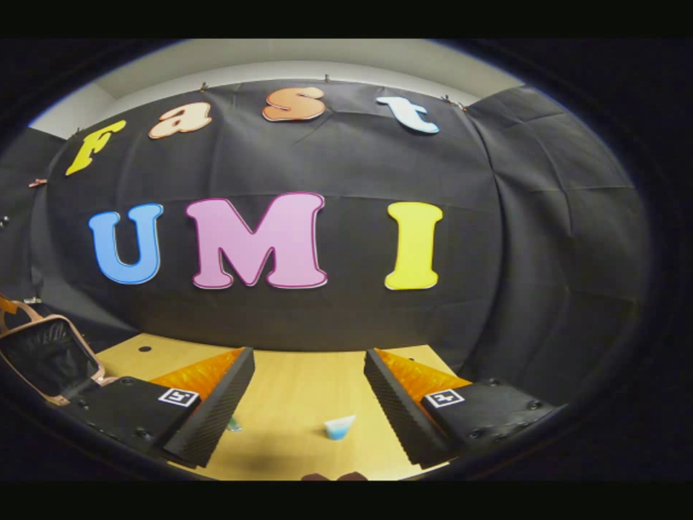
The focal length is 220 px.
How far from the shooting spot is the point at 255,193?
0.515 metres

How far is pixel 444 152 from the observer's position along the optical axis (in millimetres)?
587

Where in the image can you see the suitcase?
[48,357]

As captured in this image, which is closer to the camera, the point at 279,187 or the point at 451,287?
the point at 279,187

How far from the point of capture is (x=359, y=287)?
0.604 m

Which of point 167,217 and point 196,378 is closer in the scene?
point 196,378

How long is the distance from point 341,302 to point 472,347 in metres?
0.651

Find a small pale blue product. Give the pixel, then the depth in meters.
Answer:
(340, 426), 0.246 meters

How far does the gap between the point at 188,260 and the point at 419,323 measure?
75.8cm

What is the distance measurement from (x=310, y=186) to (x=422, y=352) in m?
0.691

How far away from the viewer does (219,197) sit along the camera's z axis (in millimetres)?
496

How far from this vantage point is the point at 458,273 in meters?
0.650

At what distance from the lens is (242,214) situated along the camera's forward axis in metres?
0.516

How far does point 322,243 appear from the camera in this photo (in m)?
0.566

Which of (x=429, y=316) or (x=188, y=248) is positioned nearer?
(x=188, y=248)

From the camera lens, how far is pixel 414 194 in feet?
1.925

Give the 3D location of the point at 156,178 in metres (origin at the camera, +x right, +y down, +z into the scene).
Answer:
(-0.585, -0.330, 0.440)

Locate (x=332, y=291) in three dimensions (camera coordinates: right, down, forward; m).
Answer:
(-0.038, 0.097, 0.594)

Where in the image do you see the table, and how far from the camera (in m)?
(289,383), 0.490 m

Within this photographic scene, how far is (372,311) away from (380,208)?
0.332m
